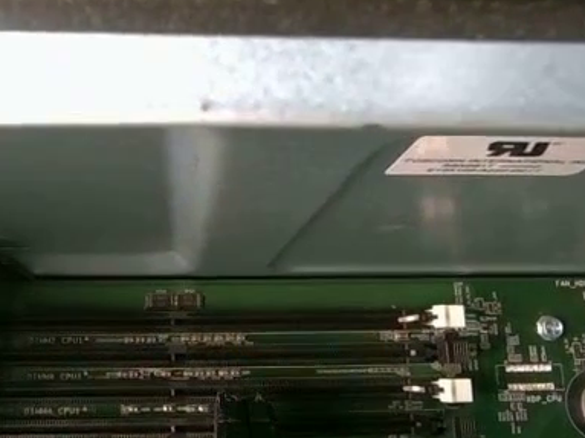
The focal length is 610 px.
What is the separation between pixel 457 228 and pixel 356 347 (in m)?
0.066

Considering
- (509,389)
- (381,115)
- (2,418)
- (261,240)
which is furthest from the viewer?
(509,389)

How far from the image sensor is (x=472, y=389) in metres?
0.196

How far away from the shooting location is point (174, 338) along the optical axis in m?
0.181

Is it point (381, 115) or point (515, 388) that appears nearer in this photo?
point (381, 115)

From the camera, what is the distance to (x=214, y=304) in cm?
18.6

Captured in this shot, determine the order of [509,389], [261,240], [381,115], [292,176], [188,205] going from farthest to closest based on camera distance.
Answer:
1. [509,389]
2. [261,240]
3. [188,205]
4. [292,176]
5. [381,115]

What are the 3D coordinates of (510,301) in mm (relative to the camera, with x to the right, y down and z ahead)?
(70, 27, 205)

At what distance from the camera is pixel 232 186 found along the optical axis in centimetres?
9.9

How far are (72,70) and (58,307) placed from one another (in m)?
0.153

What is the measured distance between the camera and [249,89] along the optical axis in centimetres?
4.3

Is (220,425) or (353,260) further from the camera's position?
(353,260)

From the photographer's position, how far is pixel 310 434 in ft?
0.596

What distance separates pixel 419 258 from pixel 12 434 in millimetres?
127

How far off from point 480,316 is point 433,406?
0.034 m

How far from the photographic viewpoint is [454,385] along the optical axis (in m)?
0.176

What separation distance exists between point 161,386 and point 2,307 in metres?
0.054

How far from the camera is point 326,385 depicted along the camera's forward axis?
7.31 inches

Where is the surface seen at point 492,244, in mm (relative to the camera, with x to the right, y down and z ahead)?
(49, 6, 157)

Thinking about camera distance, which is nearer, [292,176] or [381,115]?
[381,115]

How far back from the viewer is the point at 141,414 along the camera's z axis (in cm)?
17.5

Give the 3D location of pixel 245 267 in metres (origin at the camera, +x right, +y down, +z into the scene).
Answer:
(-0.013, 0.014, 0.170)

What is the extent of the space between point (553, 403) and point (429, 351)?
47mm
